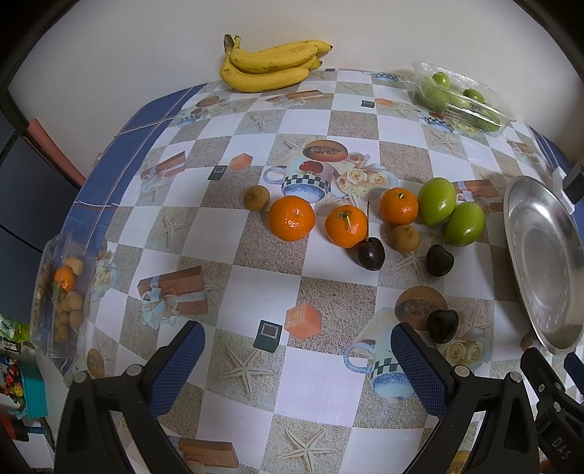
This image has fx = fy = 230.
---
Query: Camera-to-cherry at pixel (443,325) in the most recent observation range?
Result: 14.4 cm or so.
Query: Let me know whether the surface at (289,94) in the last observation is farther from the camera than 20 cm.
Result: Yes
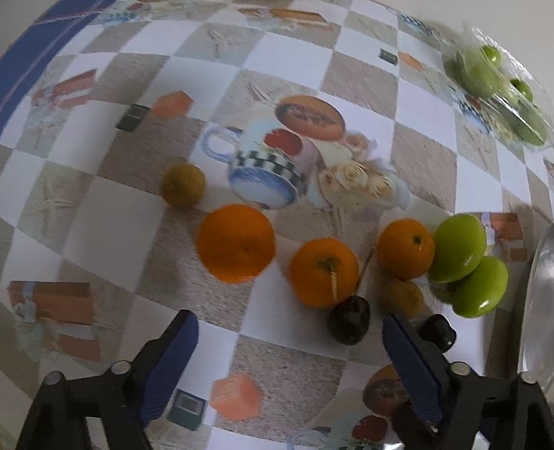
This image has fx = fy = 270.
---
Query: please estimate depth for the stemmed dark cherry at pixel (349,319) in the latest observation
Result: Depth: 13.0 cm.
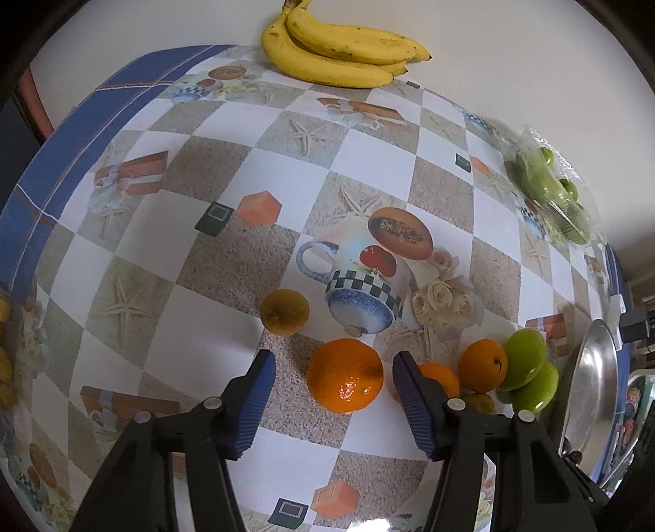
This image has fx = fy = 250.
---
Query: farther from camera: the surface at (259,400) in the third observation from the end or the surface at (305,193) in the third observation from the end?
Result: Looks like the surface at (305,193) in the third observation from the end.
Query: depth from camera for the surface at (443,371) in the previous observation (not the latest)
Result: The depth is 6.4 cm.
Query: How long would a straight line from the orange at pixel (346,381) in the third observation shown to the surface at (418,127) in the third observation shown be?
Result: 26.5 cm
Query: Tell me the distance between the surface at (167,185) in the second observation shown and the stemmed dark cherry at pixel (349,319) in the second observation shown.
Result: 12.3 cm
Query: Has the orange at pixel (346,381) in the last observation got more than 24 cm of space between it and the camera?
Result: No
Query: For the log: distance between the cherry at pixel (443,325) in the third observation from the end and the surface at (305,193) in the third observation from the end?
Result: I'd say 18.2 cm.
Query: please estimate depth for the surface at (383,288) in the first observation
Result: Somewhere near 18.3 cm.
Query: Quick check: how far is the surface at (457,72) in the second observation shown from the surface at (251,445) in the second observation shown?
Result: Roughly 42.8 cm in a straight line.
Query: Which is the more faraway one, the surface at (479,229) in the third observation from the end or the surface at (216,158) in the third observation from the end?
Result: The surface at (216,158) in the third observation from the end is deeper.
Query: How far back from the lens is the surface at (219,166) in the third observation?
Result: That's 16.8 cm.
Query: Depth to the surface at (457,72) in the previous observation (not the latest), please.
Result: That's 24.0 cm.
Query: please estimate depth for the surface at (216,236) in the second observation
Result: I'd estimate 12.3 cm.
